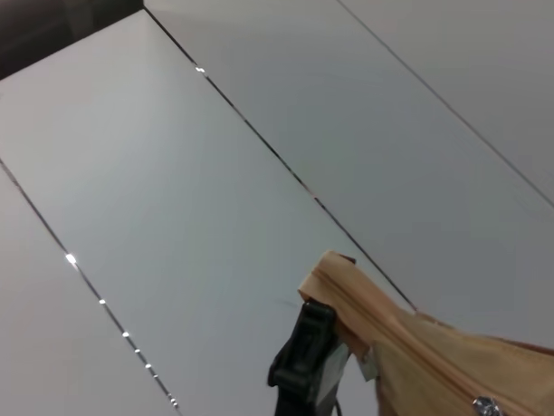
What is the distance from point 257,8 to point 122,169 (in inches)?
14.68

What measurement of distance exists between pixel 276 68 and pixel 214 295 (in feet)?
1.261

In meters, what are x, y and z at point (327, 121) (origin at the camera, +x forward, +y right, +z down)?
(0.847, 0.078, -0.133)

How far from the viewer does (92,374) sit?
33.18 inches

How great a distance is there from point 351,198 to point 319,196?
87 millimetres

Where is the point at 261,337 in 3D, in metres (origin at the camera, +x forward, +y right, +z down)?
(0.892, -0.026, 0.211)

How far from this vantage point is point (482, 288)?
0.767m

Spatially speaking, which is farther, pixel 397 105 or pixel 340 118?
pixel 340 118

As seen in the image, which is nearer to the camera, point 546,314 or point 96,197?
point 546,314

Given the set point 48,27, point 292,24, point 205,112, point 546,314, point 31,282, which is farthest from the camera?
point 48,27

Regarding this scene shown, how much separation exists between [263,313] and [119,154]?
390 millimetres

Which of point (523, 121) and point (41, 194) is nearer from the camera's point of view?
point (523, 121)

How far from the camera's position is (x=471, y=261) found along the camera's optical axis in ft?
2.478

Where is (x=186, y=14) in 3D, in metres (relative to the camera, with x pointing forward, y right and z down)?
(1.022, -0.167, -0.359)

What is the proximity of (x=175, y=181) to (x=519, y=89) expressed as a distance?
2.027 feet

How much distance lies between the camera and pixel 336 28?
0.715 m

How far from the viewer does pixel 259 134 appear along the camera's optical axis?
1036mm

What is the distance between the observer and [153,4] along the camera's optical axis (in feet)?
3.635

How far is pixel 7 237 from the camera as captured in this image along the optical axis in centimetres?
91.4

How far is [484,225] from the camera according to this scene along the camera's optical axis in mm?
692

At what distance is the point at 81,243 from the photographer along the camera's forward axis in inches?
36.43

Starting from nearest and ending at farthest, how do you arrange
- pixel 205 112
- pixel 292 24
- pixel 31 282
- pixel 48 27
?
pixel 292 24 < pixel 31 282 < pixel 205 112 < pixel 48 27

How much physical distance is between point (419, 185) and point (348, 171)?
0.148 m
